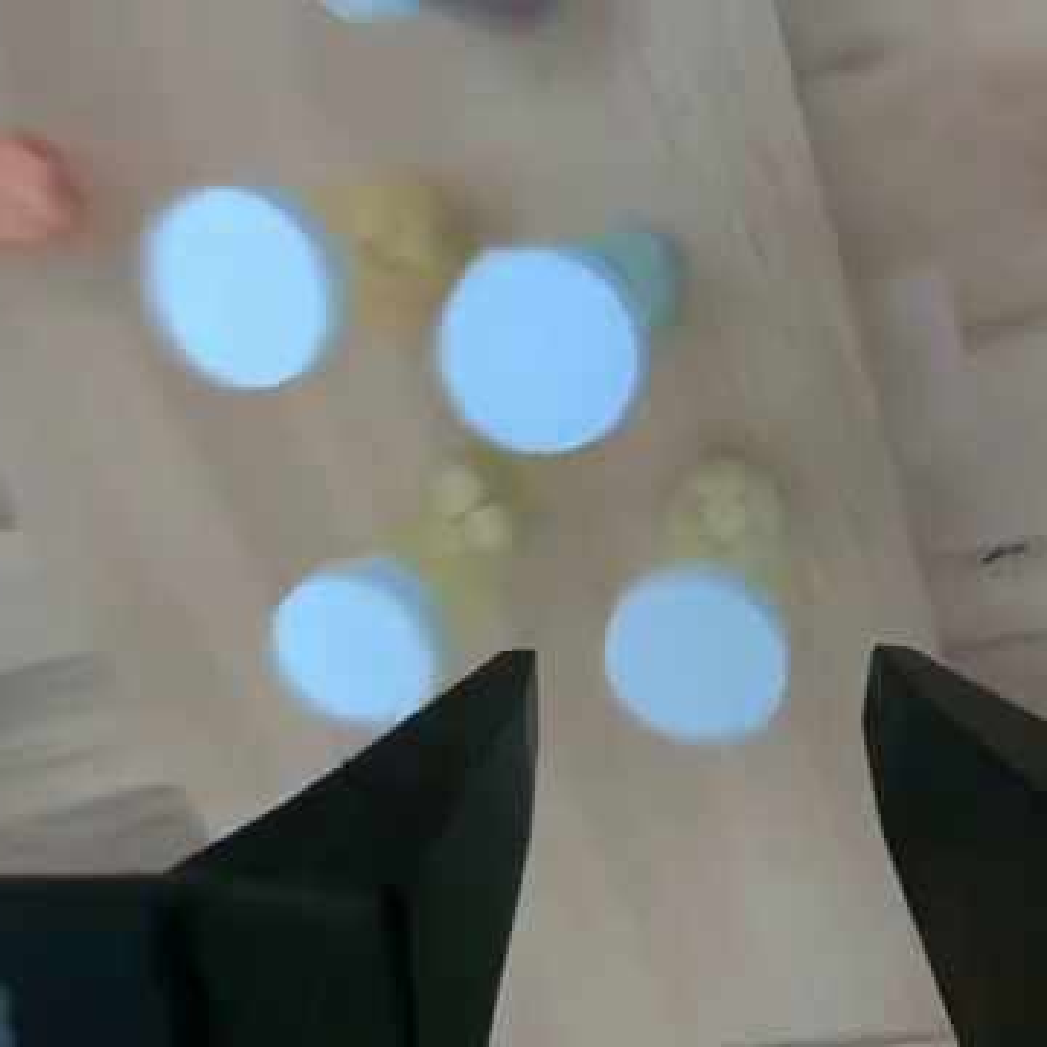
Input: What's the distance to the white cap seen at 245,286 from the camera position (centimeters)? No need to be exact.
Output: 12
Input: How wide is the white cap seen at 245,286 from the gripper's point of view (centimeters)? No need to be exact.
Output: 3
